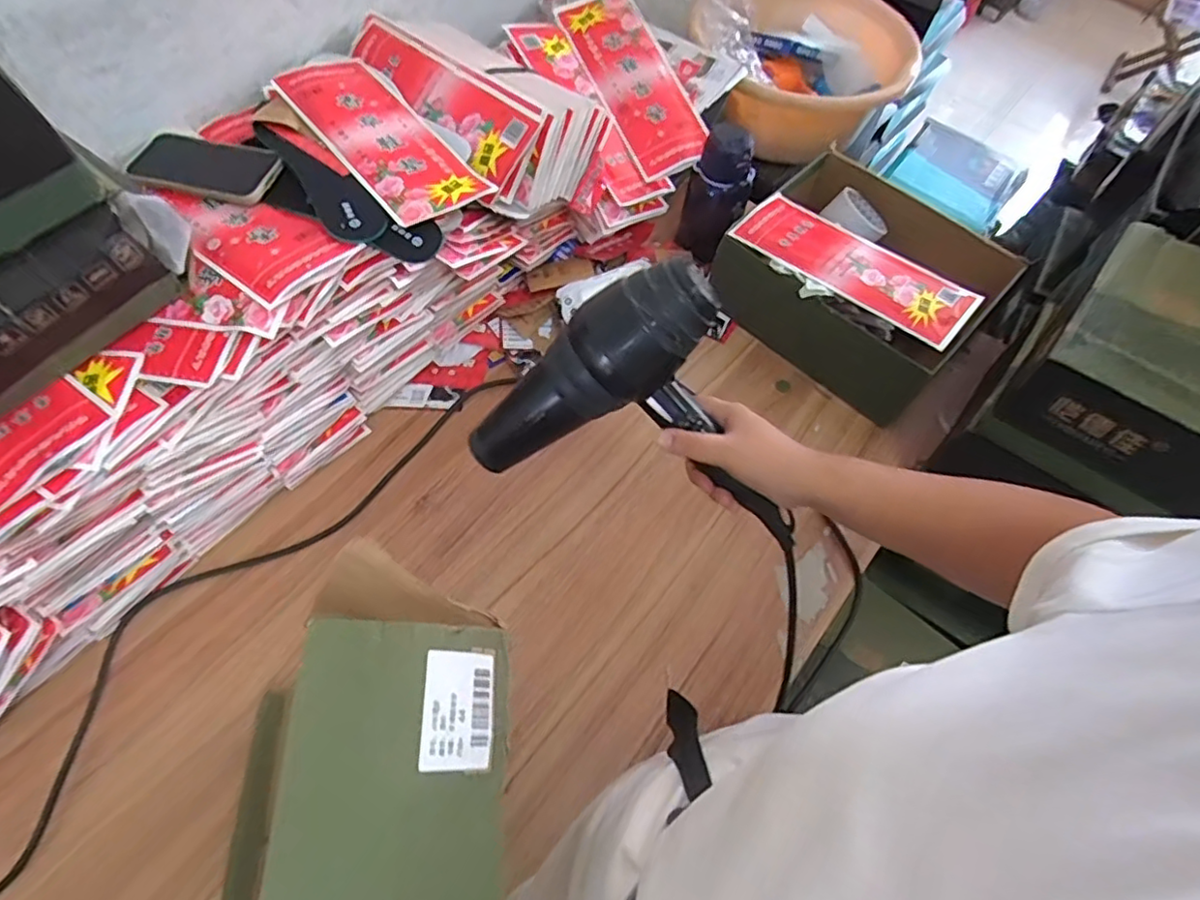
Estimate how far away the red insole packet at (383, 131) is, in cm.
70.5
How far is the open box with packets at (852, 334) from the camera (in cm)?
86.3
